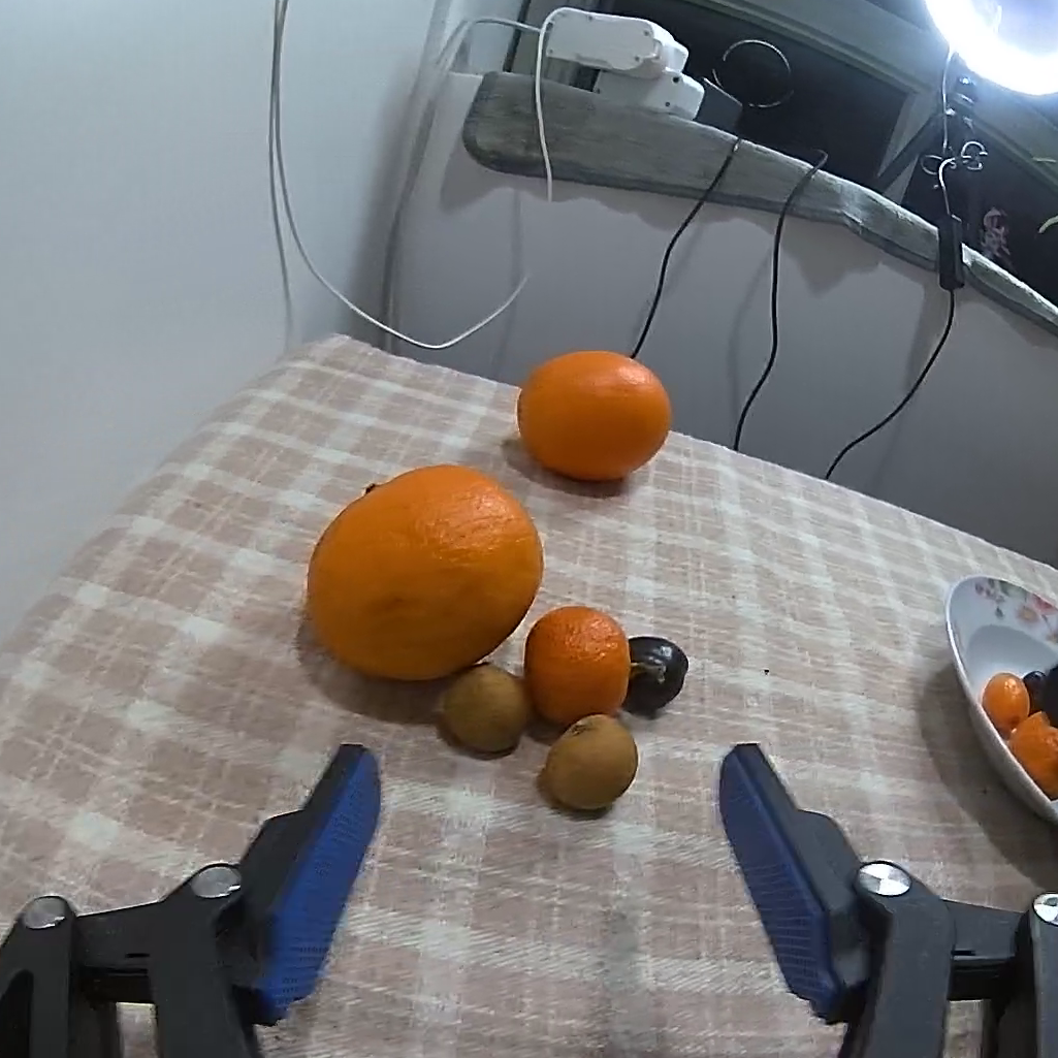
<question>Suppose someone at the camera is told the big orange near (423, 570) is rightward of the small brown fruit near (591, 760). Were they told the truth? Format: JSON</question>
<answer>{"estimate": "no"}</answer>
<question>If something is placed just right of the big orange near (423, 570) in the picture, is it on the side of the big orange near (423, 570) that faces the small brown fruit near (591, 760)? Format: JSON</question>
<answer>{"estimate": "yes"}</answer>
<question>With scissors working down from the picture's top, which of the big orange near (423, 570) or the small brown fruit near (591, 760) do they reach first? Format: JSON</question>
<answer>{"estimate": "the big orange"}</answer>
